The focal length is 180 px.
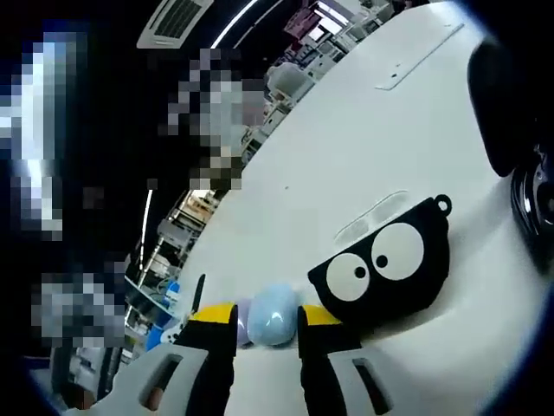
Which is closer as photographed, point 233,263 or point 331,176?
point 331,176

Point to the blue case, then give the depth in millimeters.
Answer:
[272, 317], 117 millimeters

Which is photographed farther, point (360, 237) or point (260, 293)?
point (260, 293)

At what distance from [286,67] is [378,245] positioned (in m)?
2.395

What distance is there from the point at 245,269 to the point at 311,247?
0.132m

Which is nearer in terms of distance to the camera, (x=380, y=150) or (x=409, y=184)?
(x=409, y=184)

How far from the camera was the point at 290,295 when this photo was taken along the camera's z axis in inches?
5.11

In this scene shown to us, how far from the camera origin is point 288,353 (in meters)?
0.109

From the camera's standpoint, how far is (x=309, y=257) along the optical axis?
153 millimetres

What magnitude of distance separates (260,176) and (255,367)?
1.430ft

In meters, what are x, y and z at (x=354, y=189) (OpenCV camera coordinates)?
(0.072, -0.026, 0.144)

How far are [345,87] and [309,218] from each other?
316 mm

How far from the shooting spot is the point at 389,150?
0.402 feet

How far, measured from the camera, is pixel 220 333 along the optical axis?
0.068 metres

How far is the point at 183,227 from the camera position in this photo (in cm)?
524.2

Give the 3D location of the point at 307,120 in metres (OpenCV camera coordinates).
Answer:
(0.089, -0.237, 0.385)

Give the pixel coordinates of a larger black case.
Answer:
[519,130]

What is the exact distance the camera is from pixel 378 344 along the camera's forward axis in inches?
2.53

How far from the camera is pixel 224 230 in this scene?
0.523 m
